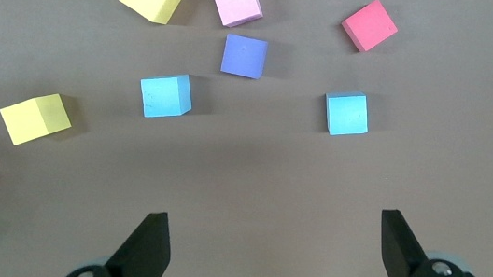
Input: Measuring the light blue block at [345, 107]'s sideways offset from the gripper along the camera's left-to-right axis, is it positive or negative?
Output: positive
Input: If this photo were flipped top-to-bottom, on which side would the light blue block at [345, 107] appear, left or right?
Output: right
